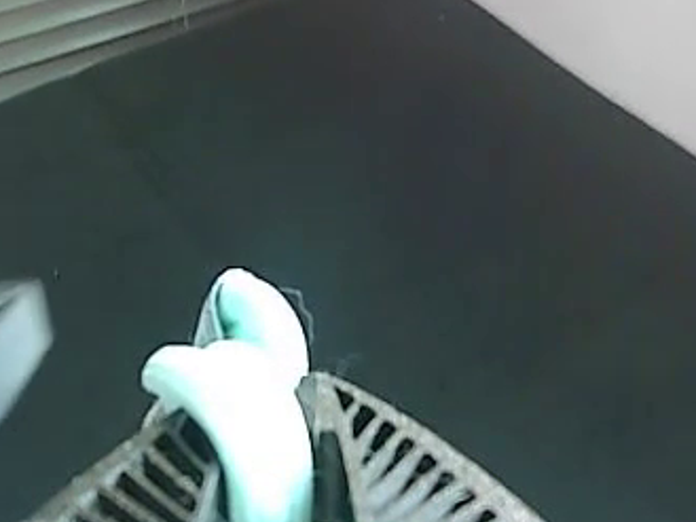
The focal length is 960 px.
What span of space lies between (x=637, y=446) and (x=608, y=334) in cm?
6.7

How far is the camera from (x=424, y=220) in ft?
1.761

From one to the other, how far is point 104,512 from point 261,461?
0.019 m

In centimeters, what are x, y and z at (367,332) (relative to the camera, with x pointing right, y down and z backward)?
(1.0, 3.6, -48.5)

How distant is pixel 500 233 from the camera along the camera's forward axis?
53.6cm

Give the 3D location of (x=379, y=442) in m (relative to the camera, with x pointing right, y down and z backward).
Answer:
(0.004, 0.022, -0.117)

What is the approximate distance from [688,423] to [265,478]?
0.381 m

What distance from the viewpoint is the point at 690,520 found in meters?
0.416

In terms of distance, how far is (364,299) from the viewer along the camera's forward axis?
498 millimetres

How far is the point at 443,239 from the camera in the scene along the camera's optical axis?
532 mm

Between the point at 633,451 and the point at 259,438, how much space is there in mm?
359

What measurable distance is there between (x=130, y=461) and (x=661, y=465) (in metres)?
0.370

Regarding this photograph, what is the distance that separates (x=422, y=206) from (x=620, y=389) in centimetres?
15.0

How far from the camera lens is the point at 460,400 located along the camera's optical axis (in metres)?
0.455

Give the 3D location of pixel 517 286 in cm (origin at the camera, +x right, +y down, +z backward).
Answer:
(9.0, 1.3, -51.4)

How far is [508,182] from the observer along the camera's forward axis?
1.822ft

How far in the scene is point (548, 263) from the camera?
1.726 feet

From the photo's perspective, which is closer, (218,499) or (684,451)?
(218,499)

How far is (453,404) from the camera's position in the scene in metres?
0.452

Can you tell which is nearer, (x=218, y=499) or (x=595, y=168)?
(x=218, y=499)
